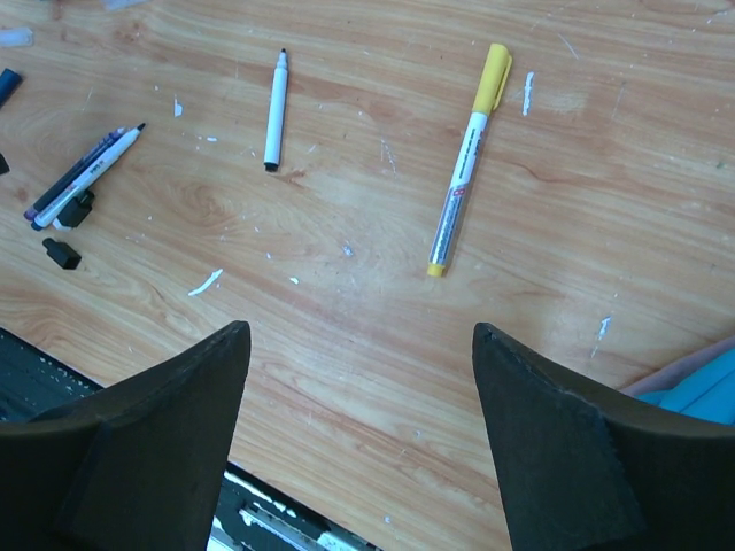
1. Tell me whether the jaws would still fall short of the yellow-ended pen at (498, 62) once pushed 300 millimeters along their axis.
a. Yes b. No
b
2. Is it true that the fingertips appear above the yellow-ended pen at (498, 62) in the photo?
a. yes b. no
b
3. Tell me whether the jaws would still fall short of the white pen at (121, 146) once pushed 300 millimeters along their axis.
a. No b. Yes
a
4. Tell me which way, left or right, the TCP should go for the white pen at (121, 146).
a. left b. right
a
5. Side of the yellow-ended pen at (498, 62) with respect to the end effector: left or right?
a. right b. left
a
